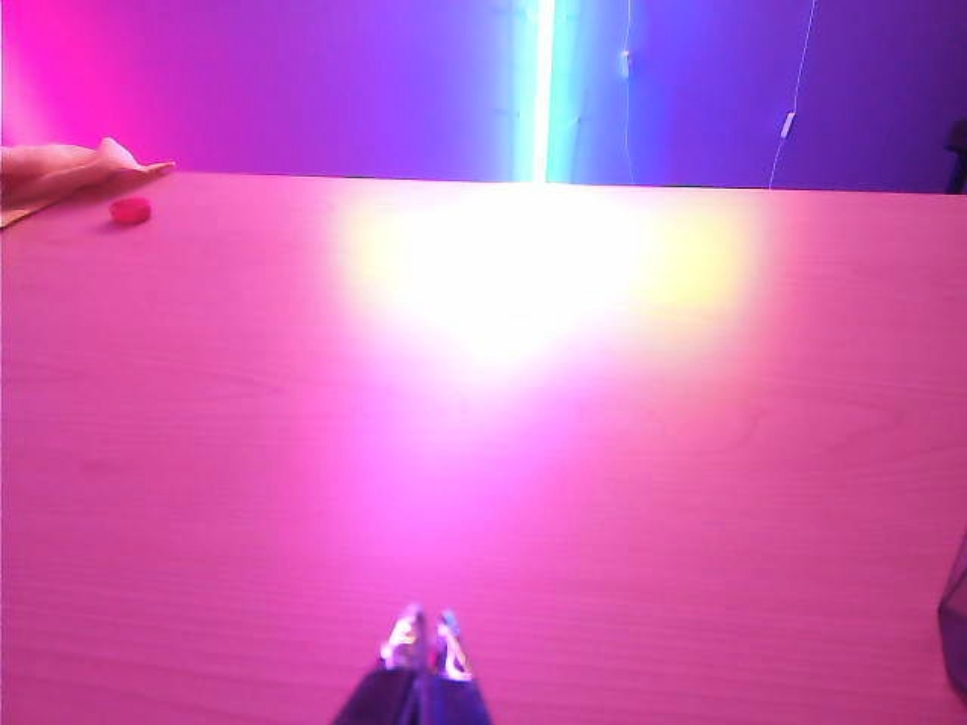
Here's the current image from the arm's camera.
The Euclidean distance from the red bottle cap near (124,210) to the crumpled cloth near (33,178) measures 0.111m.
